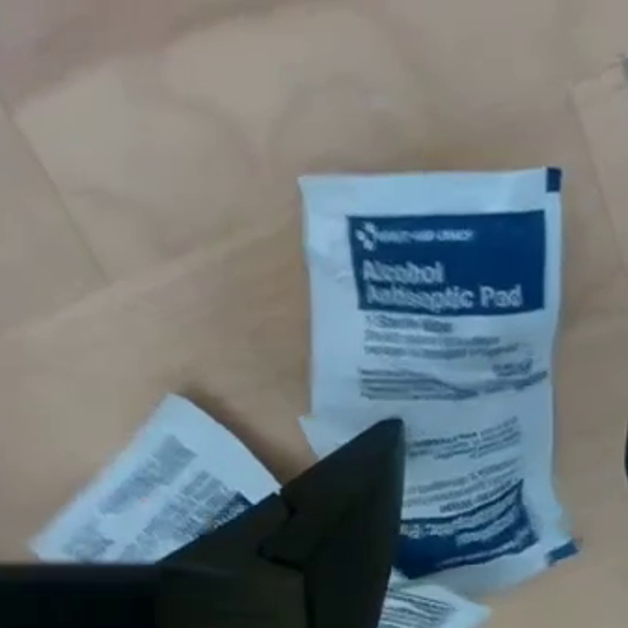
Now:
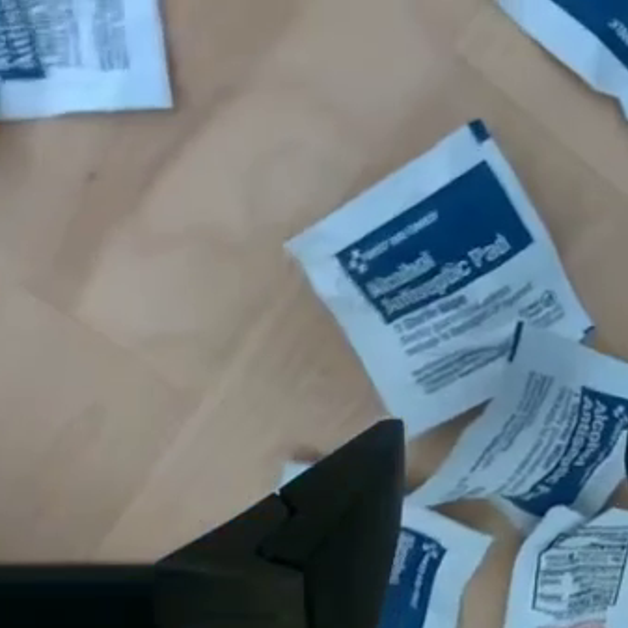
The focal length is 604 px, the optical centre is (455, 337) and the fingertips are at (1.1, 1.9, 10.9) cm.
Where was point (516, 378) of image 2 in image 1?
[456, 427]
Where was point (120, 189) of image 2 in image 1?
[146, 21]
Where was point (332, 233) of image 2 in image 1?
[357, 195]
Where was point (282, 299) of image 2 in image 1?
[265, 227]
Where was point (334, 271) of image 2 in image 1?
[337, 231]
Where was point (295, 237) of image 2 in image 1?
[315, 176]
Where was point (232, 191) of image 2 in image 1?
[274, 93]
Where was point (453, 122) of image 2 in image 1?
[533, 158]
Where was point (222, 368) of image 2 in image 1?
[160, 261]
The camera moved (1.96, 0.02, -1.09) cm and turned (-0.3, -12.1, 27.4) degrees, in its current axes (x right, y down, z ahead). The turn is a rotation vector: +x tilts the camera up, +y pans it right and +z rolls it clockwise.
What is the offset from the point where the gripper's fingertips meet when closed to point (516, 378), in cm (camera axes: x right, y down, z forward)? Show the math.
Match in image 1: (456, 427)
Lens distortion: small
Corrected for the turn = (456, 427) rotated by (0.3, 12.1, -27.4) degrees = (623, 385)
Disparity in x = 623 - 516 = 107 px
Pixels from centre = 623 - 455 = 168 px
Depth = (focal length * move right - pixels from centre * move ahead) / disparity = (604 * 1.96 - 168 * (-1.09)) / 107 = (1183.84 - (-183.12)) / 107 = 1366.96 / 107 = 12.8 cm
Right of the camera = (x - centre x) * depth / focal length = (516 - 455) * 12.8 / 604 = 1.3 cm
Down from the camera = (y - centre y) * depth / focal length = (378 - 337) * 12.8 / 604 = 0.9 cm
Offset = (right, down, depth) - fingertips = (1.3, 0.9, 12.8) - (1.1, 1.9, 10.9) = (0.2, -1.0, 1.9) cm
Between the fingers? no
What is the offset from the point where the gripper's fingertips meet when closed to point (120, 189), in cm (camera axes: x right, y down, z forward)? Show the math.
Match in image 1: (146, 21)
Lens distortion: small
Corrected for the turn = (146, 21) rotated by (0.3, 12.1, -27.4) degrees = (192, 181)
Disparity in x = 192 - 120 = 72 px
Pixels from centre = 192 - 455 = -263 px
Depth = (focal length * move right - pixels from centre * move ahead) / disparity = (604 * 1.96 - (-263) * (-1.09)) / 72 = (1183.84 - 286.67) / 72 = 897.17 / 72 = 12.5 cm
Right of the camera = (x - centre x) * depth / focal length = (120 - 455) * 12.5 / 604 = -6.9 cm
Down from the camera = (y - centre y) * depth / focal length = (189 - 337) * 12.5 / 604 = -3.1 cm
Offset = (right, down, depth) - fingertips = (-6.9, -3.1, 12.5) - (1.1, 1.9, 10.9) = (-8.0, -5.0, 1.6) cm
Between the fingers? no
